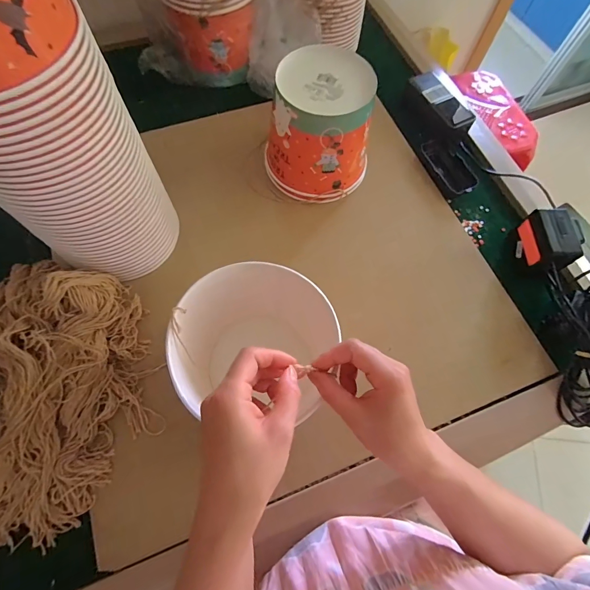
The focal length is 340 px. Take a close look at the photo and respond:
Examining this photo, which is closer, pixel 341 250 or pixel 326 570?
pixel 326 570

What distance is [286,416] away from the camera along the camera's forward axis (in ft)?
0.787

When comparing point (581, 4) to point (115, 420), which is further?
point (581, 4)

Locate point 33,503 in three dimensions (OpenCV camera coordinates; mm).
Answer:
(-276, 220, 359)

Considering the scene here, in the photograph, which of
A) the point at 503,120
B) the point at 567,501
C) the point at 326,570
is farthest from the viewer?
the point at 567,501

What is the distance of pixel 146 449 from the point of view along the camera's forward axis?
0.402 metres

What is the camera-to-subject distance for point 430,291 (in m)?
0.475

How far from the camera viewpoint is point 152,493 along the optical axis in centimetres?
39.3

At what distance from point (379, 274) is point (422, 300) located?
6.9 cm

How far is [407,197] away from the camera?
537 millimetres

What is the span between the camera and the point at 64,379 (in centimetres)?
38.2

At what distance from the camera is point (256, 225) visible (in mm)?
523

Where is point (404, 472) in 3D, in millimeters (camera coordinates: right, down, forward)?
(89, 143, 275)

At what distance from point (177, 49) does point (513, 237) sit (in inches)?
25.10

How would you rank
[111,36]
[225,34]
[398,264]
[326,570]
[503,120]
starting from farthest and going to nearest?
[503,120]
[111,36]
[225,34]
[398,264]
[326,570]

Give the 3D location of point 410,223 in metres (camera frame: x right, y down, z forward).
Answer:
(0.173, -0.108, 0.512)

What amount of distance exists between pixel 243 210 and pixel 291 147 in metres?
0.123

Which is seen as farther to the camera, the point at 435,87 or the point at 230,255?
the point at 435,87

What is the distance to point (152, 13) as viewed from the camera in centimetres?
54.2

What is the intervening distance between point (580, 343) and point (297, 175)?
432 mm

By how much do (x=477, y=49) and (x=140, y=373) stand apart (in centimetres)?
142.9

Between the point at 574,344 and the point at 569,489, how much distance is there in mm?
893

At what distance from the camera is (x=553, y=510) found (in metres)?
1.028
